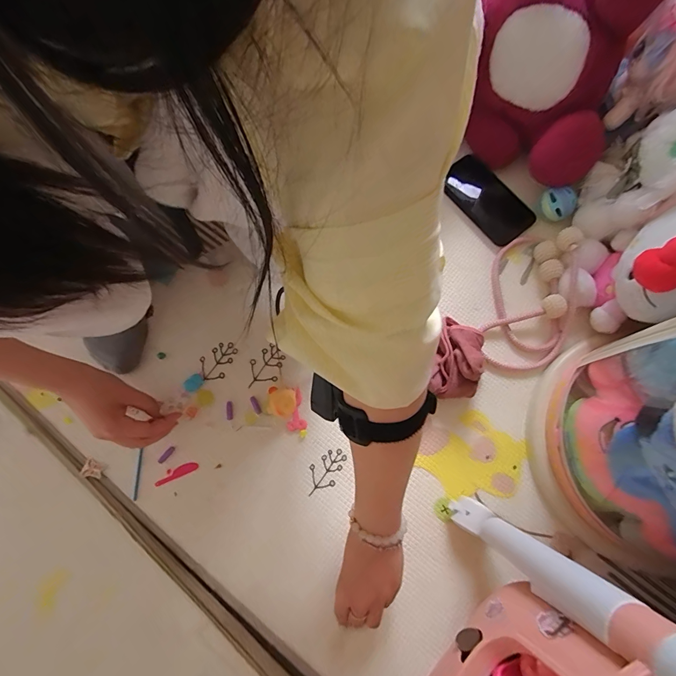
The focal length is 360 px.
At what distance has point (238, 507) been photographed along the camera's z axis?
449 mm

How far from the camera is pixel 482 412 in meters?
0.462

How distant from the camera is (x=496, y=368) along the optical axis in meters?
0.481

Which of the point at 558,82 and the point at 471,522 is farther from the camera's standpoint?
the point at 558,82

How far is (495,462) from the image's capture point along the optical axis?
1.464ft

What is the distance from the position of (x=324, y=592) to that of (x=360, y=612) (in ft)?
0.251

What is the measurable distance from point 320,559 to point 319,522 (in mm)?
42

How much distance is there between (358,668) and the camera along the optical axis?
15.54 inches

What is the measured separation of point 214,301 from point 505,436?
1.448 feet

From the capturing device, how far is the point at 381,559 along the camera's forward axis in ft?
1.160

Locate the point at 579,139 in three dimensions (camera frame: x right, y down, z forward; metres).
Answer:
(0.306, -0.251, 0.456)

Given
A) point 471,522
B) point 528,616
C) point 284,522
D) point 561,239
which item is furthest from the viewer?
point 561,239

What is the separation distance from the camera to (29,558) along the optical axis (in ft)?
1.526

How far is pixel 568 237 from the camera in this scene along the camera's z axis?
1.606 feet

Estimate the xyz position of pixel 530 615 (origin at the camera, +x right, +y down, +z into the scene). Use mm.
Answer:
(147, 212, 262)

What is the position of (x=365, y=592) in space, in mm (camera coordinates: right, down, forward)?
(28, 260, 356)

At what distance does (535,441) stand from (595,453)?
0.231 ft

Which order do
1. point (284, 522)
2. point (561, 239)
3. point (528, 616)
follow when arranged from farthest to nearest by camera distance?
point (561, 239), point (284, 522), point (528, 616)

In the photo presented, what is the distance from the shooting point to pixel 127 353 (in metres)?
0.505

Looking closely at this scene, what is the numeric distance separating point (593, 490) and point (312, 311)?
381 mm

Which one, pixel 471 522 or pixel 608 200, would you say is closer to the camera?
pixel 471 522

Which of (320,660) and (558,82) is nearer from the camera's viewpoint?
(320,660)

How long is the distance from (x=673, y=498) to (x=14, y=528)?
723 millimetres
